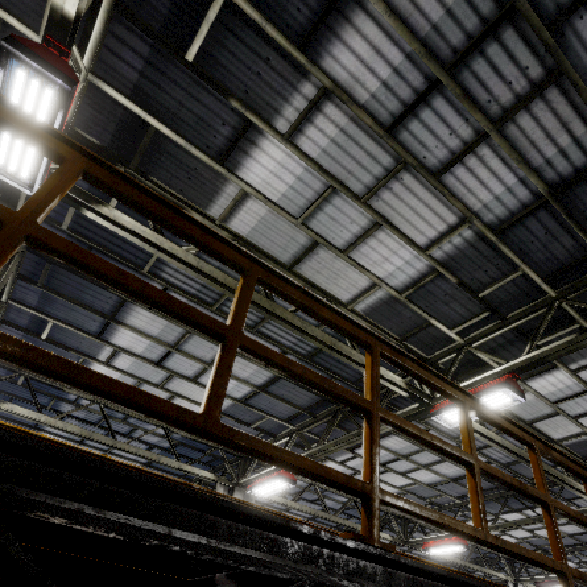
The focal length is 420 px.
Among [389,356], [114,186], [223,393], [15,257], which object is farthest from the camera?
[15,257]

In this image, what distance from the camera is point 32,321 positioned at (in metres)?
9.78

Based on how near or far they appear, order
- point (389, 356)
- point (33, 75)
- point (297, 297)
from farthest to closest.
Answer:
point (33, 75)
point (389, 356)
point (297, 297)

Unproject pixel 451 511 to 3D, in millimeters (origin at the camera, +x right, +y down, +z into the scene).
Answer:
(6107, 8372, 15296)

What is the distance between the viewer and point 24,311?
377 inches

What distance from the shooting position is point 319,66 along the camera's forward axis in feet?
17.0

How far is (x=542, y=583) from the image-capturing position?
1723 cm

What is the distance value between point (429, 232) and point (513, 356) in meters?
3.84

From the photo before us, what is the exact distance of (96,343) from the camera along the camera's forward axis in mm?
10095

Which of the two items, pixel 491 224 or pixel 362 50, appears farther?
pixel 491 224

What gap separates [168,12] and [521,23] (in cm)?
387

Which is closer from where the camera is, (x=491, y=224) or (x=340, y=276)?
(x=491, y=224)

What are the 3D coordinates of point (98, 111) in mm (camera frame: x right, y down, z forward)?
(-2571, -2405, 6016)

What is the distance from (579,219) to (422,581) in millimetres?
5923

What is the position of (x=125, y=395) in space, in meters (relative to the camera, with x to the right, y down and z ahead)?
(-0.64, 0.40, 1.68)

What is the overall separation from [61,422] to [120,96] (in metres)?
8.75

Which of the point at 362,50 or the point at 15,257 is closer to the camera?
the point at 362,50

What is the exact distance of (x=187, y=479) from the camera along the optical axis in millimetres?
15966

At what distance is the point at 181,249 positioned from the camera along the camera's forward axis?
20.4 ft

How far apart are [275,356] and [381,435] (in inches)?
411

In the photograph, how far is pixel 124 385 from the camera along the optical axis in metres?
1.69

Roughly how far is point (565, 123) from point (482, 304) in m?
3.23

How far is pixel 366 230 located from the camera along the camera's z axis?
673cm
